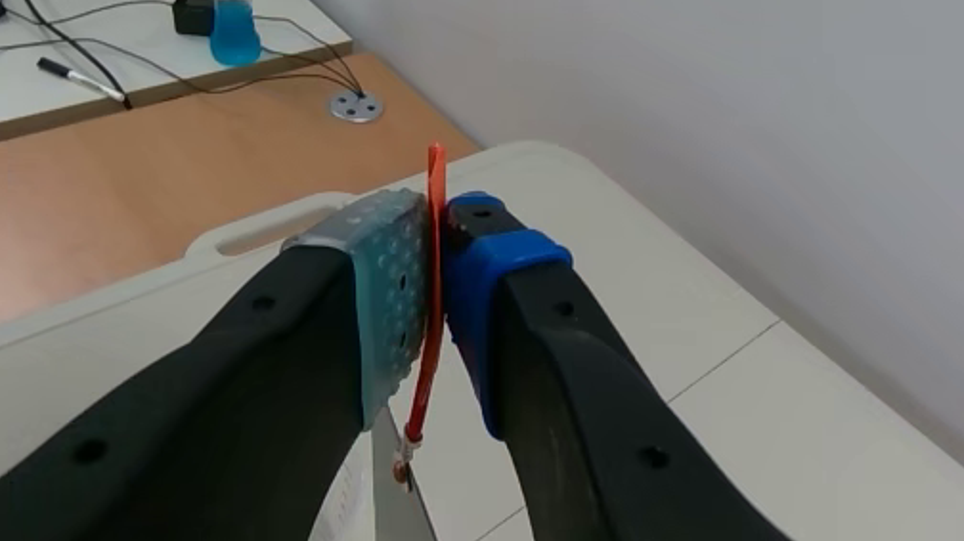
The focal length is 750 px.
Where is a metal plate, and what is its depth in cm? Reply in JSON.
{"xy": [350, 108], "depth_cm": 104.0}
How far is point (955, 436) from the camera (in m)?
0.66
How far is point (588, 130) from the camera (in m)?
0.87
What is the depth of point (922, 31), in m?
0.56
